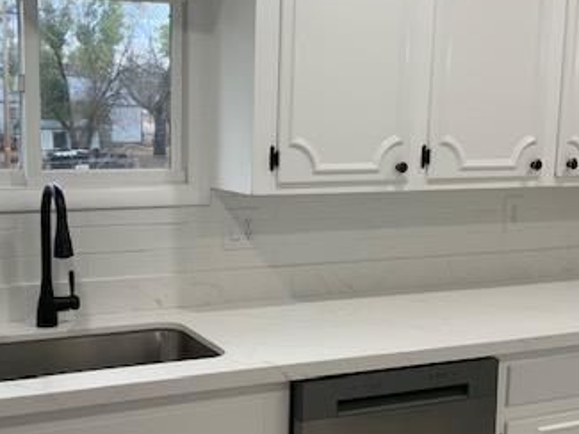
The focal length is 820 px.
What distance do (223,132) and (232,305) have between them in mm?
536

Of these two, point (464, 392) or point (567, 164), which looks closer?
point (464, 392)

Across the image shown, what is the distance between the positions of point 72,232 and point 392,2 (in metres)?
1.11

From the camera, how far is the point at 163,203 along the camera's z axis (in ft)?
7.99

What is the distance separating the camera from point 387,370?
2.05 meters

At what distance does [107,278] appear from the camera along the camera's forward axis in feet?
7.80

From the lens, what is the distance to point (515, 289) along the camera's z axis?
9.56 ft

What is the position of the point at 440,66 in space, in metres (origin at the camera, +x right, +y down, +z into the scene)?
(0.43, -0.43, 2.43)

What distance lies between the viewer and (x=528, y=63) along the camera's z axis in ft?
8.40

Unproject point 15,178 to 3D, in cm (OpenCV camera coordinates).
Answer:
(-79, -11, 231)

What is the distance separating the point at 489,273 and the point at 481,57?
0.84 m

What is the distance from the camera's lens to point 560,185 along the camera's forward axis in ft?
9.30

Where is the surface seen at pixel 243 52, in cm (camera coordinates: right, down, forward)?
(-13, -45, 227)

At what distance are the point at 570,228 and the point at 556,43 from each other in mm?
817

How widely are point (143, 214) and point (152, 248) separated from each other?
0.35 feet

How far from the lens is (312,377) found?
1963mm

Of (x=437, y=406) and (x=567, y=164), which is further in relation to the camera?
(x=567, y=164)

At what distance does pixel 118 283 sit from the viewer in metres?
2.39

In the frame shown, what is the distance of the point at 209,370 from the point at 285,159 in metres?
0.67

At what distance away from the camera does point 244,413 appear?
192cm
